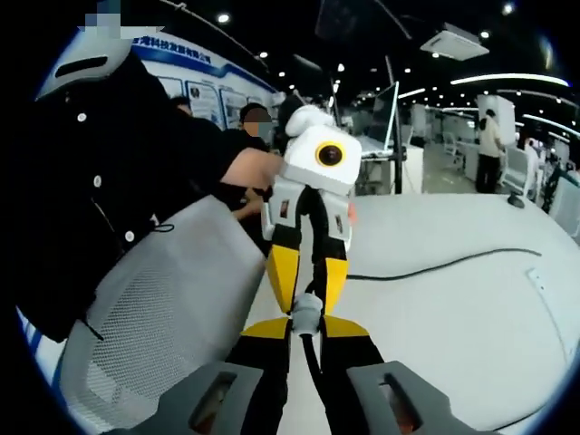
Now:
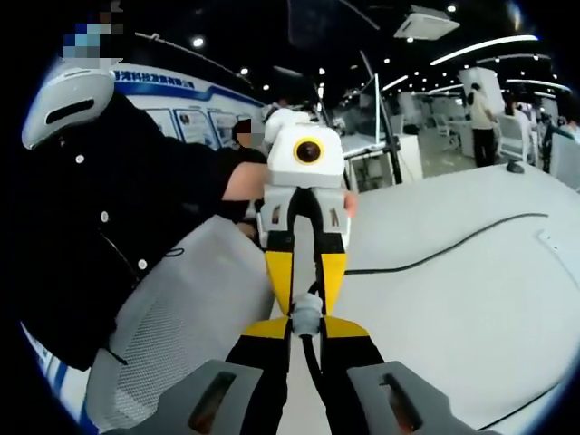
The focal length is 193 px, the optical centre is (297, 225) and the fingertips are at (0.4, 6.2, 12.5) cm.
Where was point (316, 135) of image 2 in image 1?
[342, 141]
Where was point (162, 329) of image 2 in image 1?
[142, 305]
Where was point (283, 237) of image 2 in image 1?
[290, 234]
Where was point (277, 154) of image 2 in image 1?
[298, 150]
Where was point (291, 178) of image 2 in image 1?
[304, 176]
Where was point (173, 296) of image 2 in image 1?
[157, 273]
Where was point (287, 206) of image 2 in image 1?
[296, 202]
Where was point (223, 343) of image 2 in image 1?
[203, 326]
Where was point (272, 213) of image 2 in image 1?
[280, 206]
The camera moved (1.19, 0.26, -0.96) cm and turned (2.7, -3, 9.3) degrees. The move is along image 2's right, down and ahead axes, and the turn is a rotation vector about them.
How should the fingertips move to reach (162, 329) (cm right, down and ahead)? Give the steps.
Match in image 1: (142, 305)
Lens distortion: too large to triangulate
Depth: about 18.8 cm
Right of the camera: about -18.6 cm
Down from the camera: about 14.4 cm
From the fingertips = (right, down, depth) - fingertips = (-18.6, 14.4, 18.8) - (0.4, 6.2, 12.5) = (-19.0, 8.2, 6.3) cm
If I closed now, would that point be between the fingertips? no
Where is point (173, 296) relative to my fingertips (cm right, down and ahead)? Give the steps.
Match in image 1: (157, 273)
Lens distortion: too large to triangulate
Depth: about 22.9 cm
Right of the camera: about -18.5 cm
Down from the camera: about 10.6 cm
From the fingertips = (right, down, depth) - fingertips = (-18.5, 10.6, 22.9) - (0.4, 6.2, 12.5) = (-18.9, 4.4, 10.4) cm
If I closed now, would that point be between the fingertips? no
